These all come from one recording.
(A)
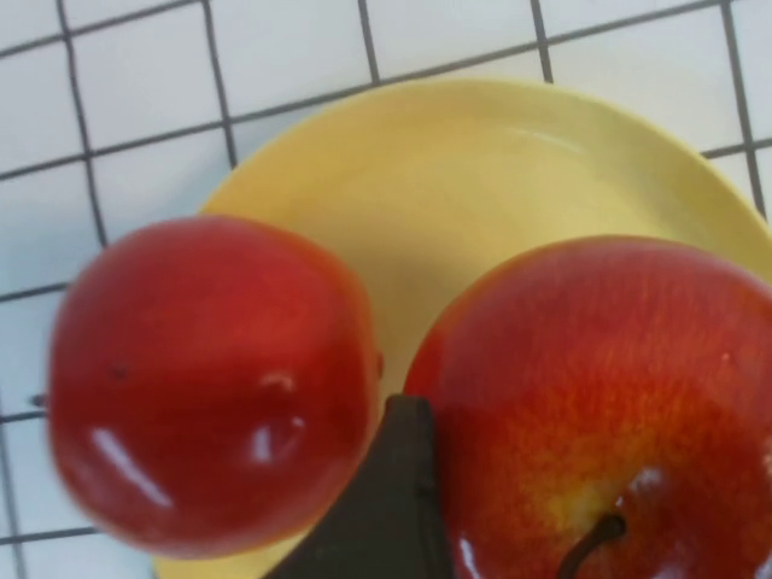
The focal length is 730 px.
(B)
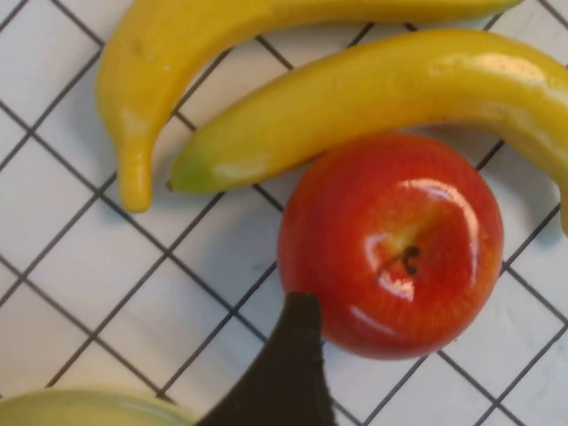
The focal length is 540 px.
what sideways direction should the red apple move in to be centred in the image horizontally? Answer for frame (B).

left

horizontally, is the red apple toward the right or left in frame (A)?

left

